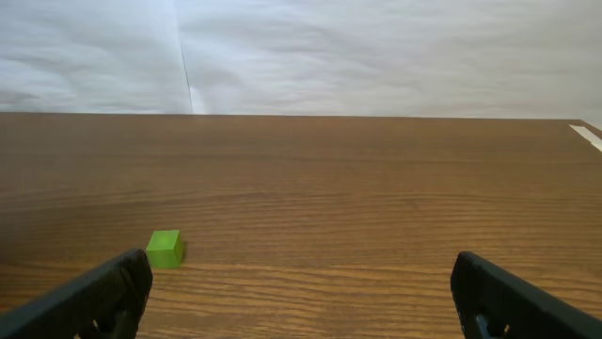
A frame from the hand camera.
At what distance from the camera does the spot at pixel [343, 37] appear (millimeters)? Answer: 548 millimeters
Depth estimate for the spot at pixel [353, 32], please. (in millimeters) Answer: 543 millimeters
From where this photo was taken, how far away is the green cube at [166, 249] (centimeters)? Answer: 29.4 centimeters
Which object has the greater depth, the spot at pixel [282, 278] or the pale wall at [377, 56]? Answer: the pale wall at [377, 56]
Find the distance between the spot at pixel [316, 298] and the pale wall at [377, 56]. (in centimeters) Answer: 45.5 centimeters
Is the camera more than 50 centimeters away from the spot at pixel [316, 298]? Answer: no
